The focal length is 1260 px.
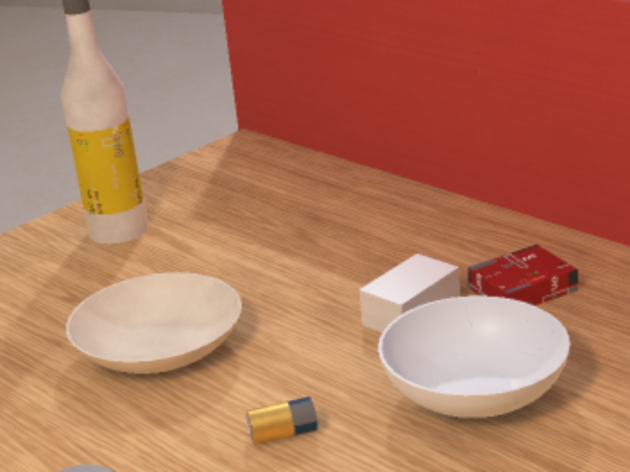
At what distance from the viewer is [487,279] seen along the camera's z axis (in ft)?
4.410

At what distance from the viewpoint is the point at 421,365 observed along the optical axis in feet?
4.045

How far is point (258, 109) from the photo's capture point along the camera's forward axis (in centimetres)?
183.9

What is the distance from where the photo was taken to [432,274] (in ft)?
4.369

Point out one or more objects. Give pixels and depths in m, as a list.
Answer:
- bowl [475,354]: 1.249 m
- block [407,290]: 1.305 m
- box [525,276]: 1.344 m

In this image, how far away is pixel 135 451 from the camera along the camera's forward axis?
1.165m

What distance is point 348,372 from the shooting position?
49.39 inches
